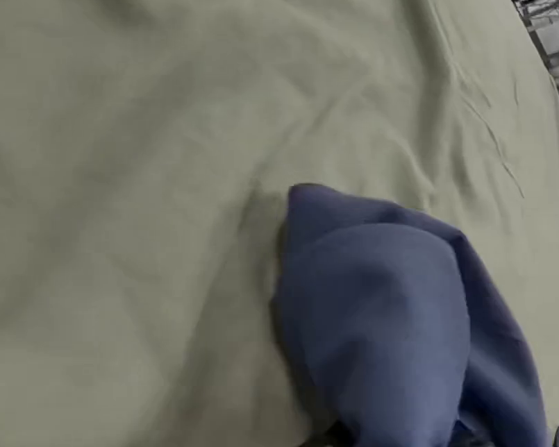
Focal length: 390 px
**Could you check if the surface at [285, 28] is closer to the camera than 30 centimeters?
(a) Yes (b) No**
a

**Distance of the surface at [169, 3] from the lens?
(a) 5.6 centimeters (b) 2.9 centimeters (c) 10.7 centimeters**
c

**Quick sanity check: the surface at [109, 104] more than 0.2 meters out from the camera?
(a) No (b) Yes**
a

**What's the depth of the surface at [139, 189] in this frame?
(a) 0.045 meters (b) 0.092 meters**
b

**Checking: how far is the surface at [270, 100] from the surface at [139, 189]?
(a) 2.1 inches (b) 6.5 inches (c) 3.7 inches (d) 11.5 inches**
a

